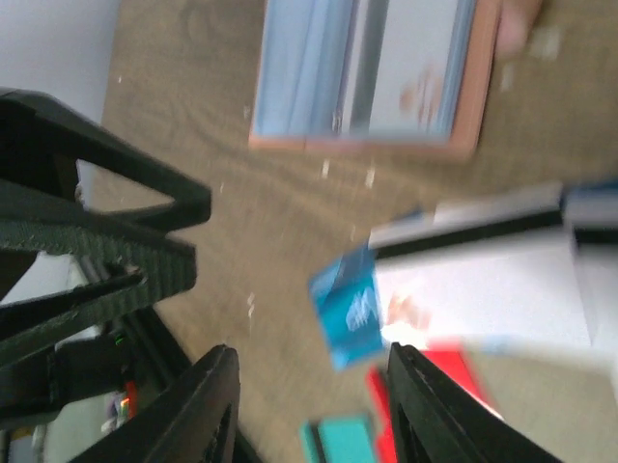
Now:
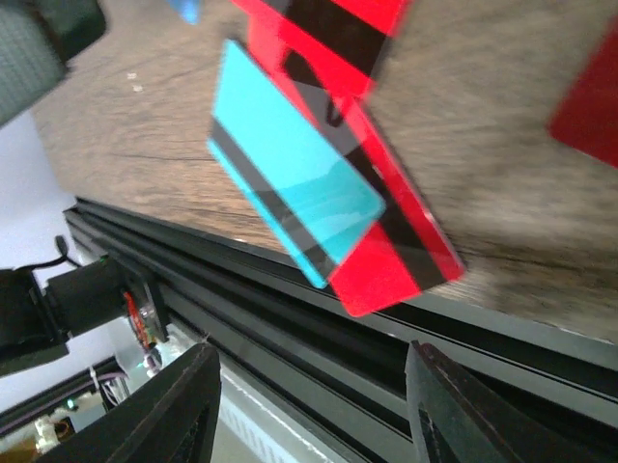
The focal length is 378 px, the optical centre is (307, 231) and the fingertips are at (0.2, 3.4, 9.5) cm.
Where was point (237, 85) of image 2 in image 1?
[350, 440]
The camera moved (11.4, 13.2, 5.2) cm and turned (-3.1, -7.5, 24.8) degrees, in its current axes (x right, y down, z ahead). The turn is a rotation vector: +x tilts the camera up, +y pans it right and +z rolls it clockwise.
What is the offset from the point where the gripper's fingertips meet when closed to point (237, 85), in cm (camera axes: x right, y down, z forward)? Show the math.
Match in image 1: (350, 440)
Lens distortion: small
Without the rotation = (350, 440) rotated by (3.1, 7.5, -24.8) degrees = (479, 374)
Shift in y = 374 − 85 = 289 px
Pixels from centre = 374 − 231 = 143 px
Depth = (focal length × move down − pixels from centre × move ahead) ÷ shift = (378 × 13.2 − 143 × 5.2) ÷ 289 = (4989.6 − 743.6) ÷ 289 = 4246 ÷ 289 = 14.7 cm
Right of the camera = (x − centre x) × depth ÷ focal length = (237 − 307) × 14.7 ÷ 378 = -2.7 cm
Down from the camera = (y − centre y) × depth ÷ focal length = (85 − 231) × 14.7 ÷ 378 = -5.7 cm
Offset = (right, down, depth) − fingertips = (-2.7, -5.7, 14.7) − (0.2, 3.4, 9.5) = (-2.9, -9.1, 5.2) cm
Between the fingers? no
